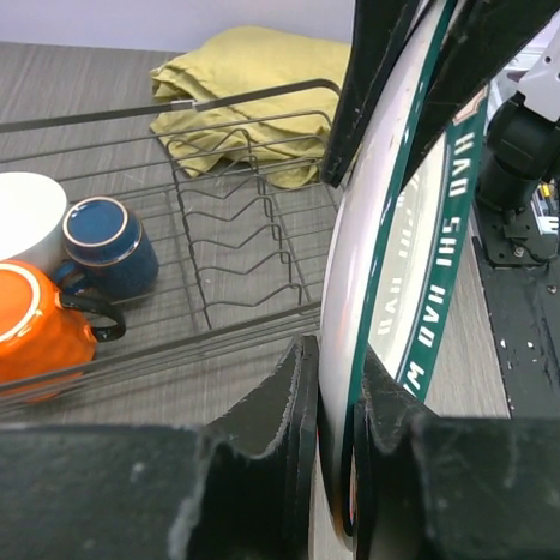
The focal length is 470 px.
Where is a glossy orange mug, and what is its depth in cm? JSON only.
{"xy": [22, 329], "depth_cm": 32.1}
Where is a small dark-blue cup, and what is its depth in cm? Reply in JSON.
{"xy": [107, 240], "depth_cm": 37.3}
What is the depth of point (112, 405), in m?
0.408
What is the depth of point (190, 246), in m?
0.489
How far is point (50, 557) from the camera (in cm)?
2.9
